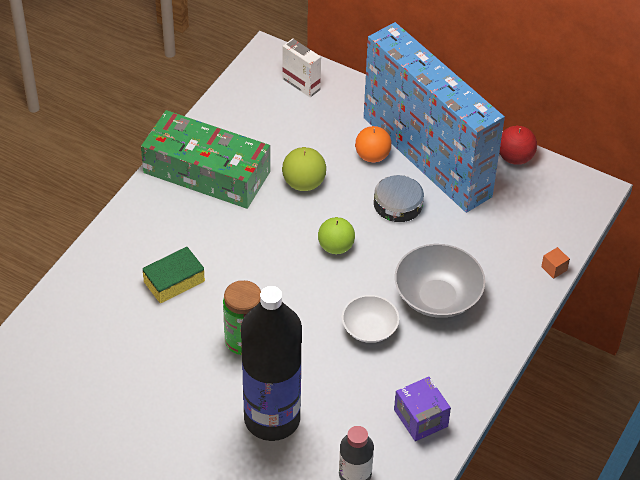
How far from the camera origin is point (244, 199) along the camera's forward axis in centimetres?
273.9

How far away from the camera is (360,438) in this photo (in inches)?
92.03

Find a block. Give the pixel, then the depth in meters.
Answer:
(555, 262), 2.653 meters

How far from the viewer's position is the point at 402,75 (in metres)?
2.71

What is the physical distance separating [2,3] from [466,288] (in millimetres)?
2007

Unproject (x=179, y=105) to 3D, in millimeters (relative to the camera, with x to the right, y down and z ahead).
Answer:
(-348, -333, 3963)

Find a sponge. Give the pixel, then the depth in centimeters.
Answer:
(173, 274), 261.5 centimeters

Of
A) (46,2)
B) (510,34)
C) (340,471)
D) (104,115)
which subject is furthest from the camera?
(46,2)

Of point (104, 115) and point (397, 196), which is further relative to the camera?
point (104, 115)

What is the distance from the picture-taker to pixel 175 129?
277.5cm

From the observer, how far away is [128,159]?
3.85 metres

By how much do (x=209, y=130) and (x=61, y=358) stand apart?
1.615 ft

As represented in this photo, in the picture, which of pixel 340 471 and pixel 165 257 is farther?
pixel 165 257

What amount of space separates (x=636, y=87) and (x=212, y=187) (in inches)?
31.75

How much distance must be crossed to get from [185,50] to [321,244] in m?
1.54

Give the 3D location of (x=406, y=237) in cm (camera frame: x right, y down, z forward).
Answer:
(14.7, -0.4, 272.2)

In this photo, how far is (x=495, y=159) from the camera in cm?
270.2

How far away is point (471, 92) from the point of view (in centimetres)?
266.1

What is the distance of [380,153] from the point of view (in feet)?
9.17
